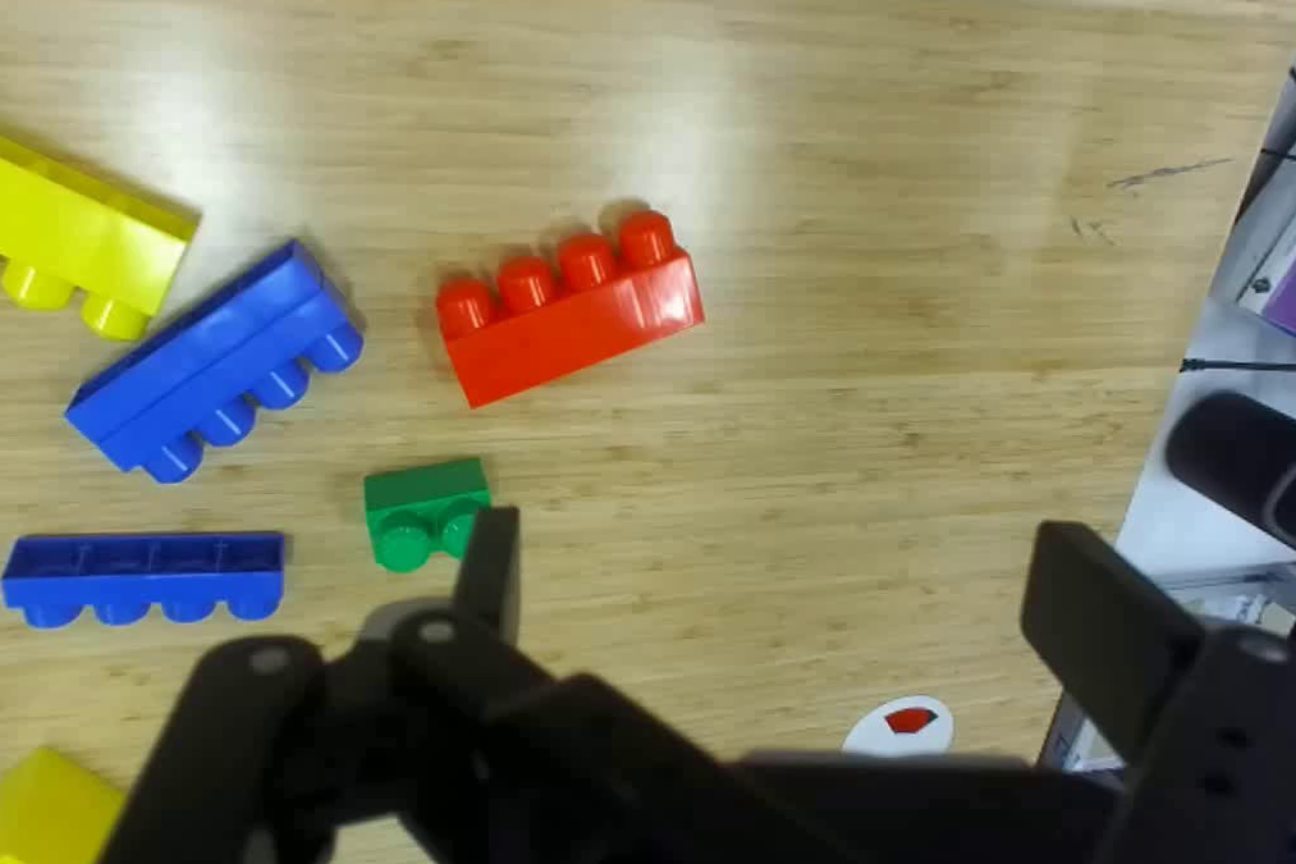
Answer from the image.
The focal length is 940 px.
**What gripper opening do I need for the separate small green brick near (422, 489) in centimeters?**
6.2 centimetres

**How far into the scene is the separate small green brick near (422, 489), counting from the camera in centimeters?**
47.9 centimetres

